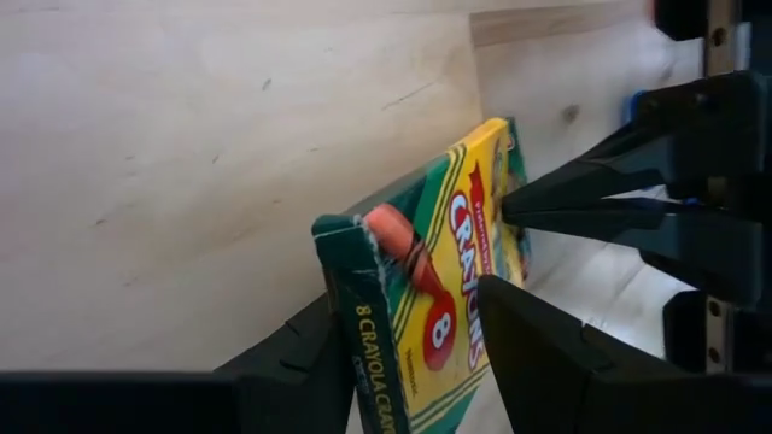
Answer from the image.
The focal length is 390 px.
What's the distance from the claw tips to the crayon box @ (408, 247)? around 24 millimetres
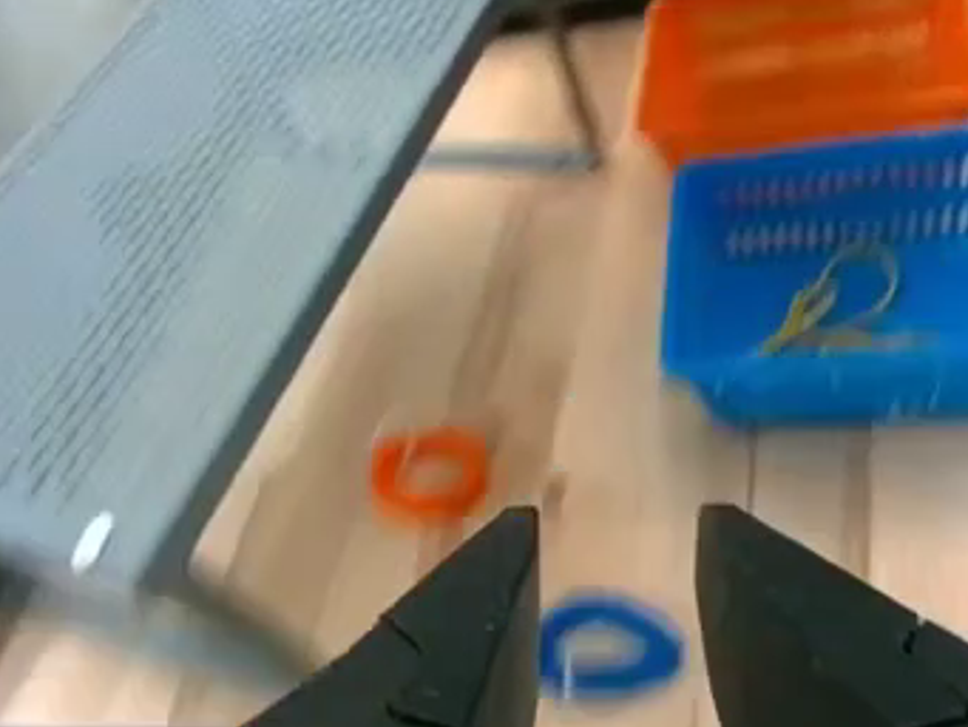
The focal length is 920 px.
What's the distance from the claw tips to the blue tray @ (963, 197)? around 335 millimetres
